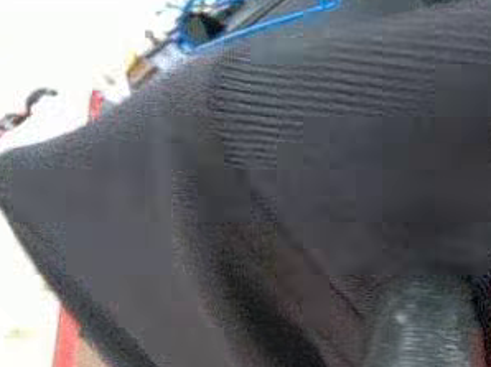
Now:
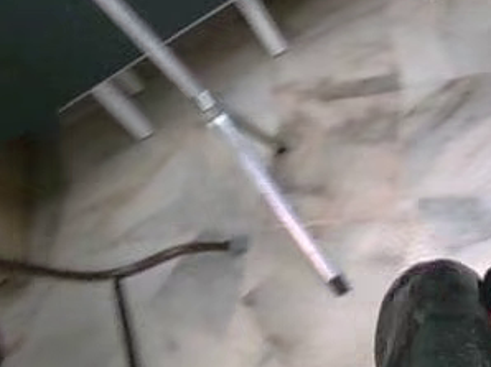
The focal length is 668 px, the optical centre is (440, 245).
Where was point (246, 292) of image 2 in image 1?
out of view
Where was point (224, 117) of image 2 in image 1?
hidden
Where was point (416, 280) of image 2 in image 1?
on the gripper
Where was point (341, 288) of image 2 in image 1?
out of view
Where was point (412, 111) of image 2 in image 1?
out of view
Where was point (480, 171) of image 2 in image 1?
out of view
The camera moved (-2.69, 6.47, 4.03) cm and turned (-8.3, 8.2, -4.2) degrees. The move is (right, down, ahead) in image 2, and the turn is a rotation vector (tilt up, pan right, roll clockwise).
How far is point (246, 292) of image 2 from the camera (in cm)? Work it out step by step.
Match in image 1: out of view, so can't triangulate
Estimated depth ≈ 122.5 cm
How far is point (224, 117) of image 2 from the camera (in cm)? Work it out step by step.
Match in image 1: hidden, so can't triangulate
Estimated depth ≈ 104.6 cm
